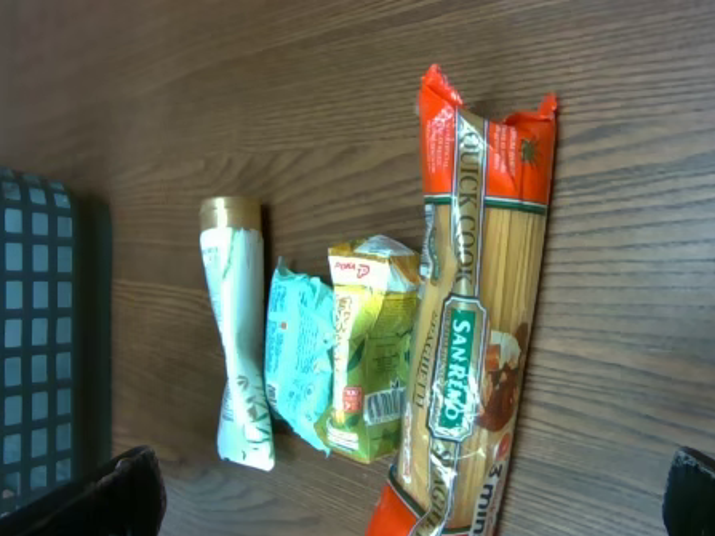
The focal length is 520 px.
Lateral offset direction of the barcode label located at (386, 402) relative to the TCP: left or right?

Left

How far is it from the fingertips to the white tube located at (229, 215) in inches?

13.8 inches

